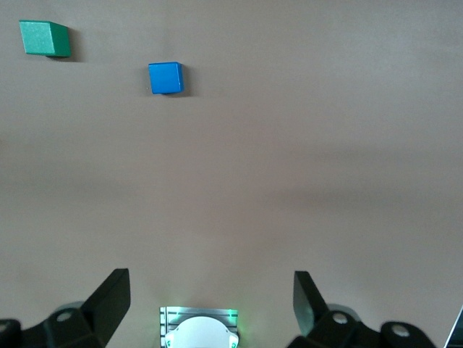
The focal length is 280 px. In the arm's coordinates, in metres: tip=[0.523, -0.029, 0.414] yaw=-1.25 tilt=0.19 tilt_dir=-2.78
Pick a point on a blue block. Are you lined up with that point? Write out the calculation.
Blue block: at (166, 76)
Spot straight below the gripper: (224, 141)
Gap right in the picture ≈ -0.095 m
Gap up in the picture ≈ 0.123 m
Picture right, in the arm's axes = (cos(yaw), sin(yaw)) = (cos(-1.25), sin(-1.25)) = (0.315, -0.949)
Picture up, in the arm's axes = (-sin(yaw), cos(yaw)) = (0.949, 0.315)
Move = gap right · picture right + gap up · picture up = -0.095 · (0.315, -0.949) + 0.123 · (0.949, 0.315) = (0.087, 0.129) m
Target = tip + move = (0.523, -0.029) + (0.087, 0.129) = (0.610, 0.100) m
Distance to move = √(0.087² + 0.129²) = 0.156 m
Lined up (within 0.02 m)? 0.156 ≥ 0.02, so no
